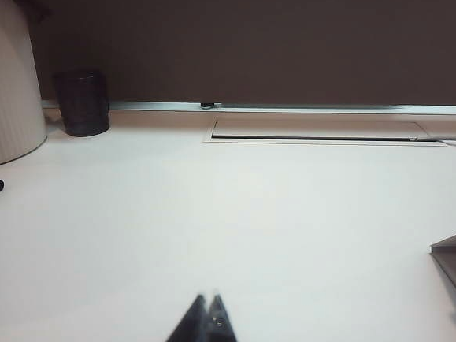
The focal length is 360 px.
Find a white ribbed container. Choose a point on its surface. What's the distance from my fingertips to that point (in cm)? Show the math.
Where the fingertips would meet: pixel (209, 310), depth ≈ 9.5 cm
White ribbed container: pixel (9, 79), depth ≈ 48.4 cm
Forward = object depth − fingertip depth = 48.4 − 9.5 = 38.9 cm
Right of the fingertips ≈ -30.7 cm
Down from the fingertips ≈ -15.7 cm
Straight-line distance = √(forward² + right² + down²) = √(38.9² + (-30.7)² + (-15.7)²) = 52.0 cm
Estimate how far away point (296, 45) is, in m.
0.634
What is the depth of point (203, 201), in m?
0.425
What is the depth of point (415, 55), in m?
0.636
